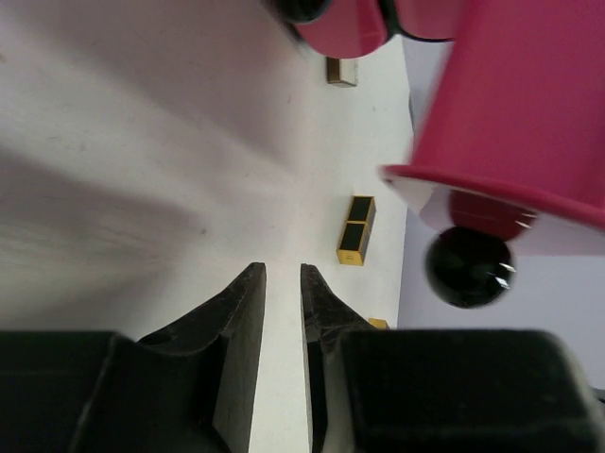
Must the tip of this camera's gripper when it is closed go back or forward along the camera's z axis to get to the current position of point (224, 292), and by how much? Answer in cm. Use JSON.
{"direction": "back", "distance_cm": 3.9}

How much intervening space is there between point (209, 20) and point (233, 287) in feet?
0.410

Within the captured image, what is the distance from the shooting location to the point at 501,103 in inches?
2.72

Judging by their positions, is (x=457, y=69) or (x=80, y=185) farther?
(x=80, y=185)

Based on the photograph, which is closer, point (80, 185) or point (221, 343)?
point (221, 343)

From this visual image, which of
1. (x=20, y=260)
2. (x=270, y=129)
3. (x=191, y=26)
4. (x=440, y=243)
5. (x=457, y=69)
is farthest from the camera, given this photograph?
(x=270, y=129)

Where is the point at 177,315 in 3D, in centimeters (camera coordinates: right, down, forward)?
(-5.0, 3.6, 15.6)

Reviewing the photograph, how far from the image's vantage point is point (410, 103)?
768 mm

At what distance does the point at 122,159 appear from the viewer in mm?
127

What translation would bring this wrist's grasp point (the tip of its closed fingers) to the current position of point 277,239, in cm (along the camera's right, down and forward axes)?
(-0.6, -1.1, 9.1)

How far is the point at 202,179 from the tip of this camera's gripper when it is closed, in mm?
57

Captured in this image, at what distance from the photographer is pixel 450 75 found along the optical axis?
2.84 inches

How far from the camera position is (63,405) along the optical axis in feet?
0.101

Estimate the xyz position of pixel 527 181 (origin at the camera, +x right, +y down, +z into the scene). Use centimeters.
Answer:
(4.2, -0.9, 6.7)

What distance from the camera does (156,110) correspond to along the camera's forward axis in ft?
0.458

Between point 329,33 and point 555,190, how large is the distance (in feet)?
0.658

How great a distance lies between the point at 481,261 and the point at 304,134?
17.8 cm

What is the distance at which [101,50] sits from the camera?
0.385 ft

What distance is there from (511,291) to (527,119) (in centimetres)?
81.1

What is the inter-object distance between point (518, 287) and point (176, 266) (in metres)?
0.792

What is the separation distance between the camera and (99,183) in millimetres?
119

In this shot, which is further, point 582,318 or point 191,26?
point 582,318

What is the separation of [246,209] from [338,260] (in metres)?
0.179

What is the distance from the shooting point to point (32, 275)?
10.2 centimetres

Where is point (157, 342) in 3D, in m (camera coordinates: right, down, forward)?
(-0.028, 0.022, 0.074)

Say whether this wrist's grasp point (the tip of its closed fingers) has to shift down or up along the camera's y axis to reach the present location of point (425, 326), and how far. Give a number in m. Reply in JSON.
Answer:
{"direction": "down", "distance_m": 0.190}

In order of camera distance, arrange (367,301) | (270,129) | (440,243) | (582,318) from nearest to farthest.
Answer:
(440,243), (270,129), (367,301), (582,318)
